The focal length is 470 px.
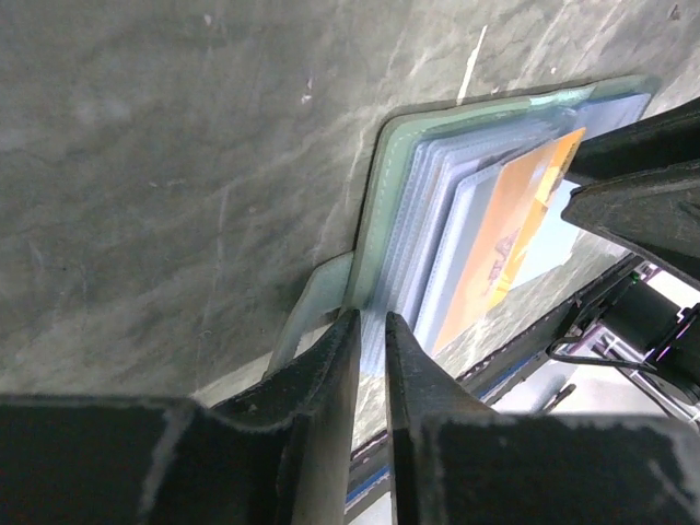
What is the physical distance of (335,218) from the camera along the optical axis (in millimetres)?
121

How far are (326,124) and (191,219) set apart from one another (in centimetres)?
3.3

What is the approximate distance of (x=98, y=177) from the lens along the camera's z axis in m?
0.078

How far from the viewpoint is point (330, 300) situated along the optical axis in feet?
0.465

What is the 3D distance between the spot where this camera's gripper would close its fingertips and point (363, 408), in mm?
93

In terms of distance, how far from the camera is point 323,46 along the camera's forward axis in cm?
8.8

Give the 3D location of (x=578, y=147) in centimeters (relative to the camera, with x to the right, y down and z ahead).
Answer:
(8.1, -4.1, 16.0)

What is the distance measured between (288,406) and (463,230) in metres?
0.078

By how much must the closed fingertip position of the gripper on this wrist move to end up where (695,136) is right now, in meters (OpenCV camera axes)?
(0.112, -0.062, 0.003)

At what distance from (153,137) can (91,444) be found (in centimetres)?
5.8

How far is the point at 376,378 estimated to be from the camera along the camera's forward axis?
8.37 inches

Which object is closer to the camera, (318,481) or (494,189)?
(318,481)

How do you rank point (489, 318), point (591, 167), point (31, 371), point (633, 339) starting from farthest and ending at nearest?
1. point (633, 339)
2. point (489, 318)
3. point (591, 167)
4. point (31, 371)

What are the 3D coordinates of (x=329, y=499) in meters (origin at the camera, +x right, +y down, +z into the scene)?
(-0.004, 0.045, 0.089)

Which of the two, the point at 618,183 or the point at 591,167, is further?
the point at 591,167

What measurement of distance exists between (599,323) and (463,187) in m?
0.438

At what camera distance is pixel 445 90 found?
117 mm

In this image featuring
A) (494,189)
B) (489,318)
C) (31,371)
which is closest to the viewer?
(31,371)

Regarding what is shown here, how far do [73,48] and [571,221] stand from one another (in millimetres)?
148

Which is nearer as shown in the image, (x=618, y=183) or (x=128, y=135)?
(x=128, y=135)

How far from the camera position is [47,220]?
7.7 centimetres

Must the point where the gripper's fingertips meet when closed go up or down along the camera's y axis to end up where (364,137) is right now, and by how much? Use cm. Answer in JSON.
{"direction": "up", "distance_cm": 4.7}

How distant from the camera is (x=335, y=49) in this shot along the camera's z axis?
0.090 meters

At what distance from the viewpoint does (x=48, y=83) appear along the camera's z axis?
66 millimetres

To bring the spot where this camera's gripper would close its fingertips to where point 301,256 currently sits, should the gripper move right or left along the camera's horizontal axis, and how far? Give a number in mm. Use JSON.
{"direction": "left", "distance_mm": 19}

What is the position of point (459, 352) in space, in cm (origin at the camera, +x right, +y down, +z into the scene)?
(6.5, 5.3, 27.1)

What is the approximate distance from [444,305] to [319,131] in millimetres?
82
